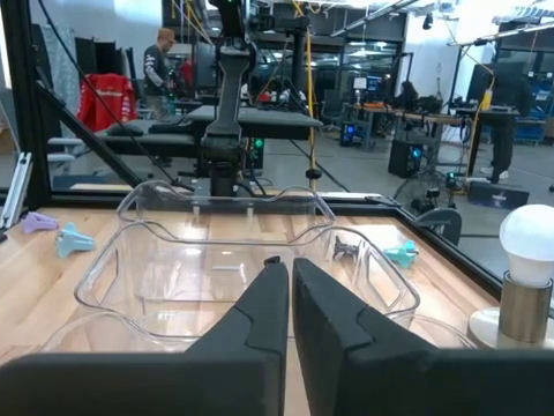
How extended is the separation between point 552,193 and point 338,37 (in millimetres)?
2923

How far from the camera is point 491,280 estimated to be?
534mm

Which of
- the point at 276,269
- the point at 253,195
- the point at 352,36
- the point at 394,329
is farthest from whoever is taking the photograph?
the point at 352,36

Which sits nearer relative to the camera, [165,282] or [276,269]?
[276,269]

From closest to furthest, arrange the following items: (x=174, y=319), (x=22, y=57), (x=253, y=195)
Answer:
(x=174, y=319) → (x=22, y=57) → (x=253, y=195)

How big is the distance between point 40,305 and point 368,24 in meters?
5.093

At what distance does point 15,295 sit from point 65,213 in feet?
0.972

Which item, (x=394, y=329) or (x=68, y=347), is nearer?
(x=394, y=329)

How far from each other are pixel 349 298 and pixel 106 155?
705mm

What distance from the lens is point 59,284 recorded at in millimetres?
454

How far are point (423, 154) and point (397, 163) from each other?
0.877 feet

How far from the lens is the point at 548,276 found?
36.8cm

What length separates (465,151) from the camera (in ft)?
12.526

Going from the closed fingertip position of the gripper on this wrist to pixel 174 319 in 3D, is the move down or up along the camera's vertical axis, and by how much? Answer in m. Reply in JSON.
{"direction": "down", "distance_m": 0.104}

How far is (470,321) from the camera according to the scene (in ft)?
1.371

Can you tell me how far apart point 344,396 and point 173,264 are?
0.451 m

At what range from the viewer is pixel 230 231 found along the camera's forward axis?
655mm

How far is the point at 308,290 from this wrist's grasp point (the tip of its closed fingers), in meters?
0.026

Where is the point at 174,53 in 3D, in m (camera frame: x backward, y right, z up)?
(-3.433, -0.956, 1.436)

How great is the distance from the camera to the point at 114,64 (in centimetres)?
422.0

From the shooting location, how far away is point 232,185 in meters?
0.745

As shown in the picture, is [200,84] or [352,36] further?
[352,36]

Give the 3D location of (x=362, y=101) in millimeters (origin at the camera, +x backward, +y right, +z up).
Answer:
(-4844, 1091, 1364)

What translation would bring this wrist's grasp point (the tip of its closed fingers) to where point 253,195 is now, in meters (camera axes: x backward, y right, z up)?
(-0.675, -0.055, 0.044)

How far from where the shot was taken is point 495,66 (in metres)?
3.630

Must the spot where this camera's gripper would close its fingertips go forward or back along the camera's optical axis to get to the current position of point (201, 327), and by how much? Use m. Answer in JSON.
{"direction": "forward", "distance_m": 0.288}

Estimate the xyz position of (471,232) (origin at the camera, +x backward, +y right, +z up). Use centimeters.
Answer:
(-281.9, 142.8, -18.3)
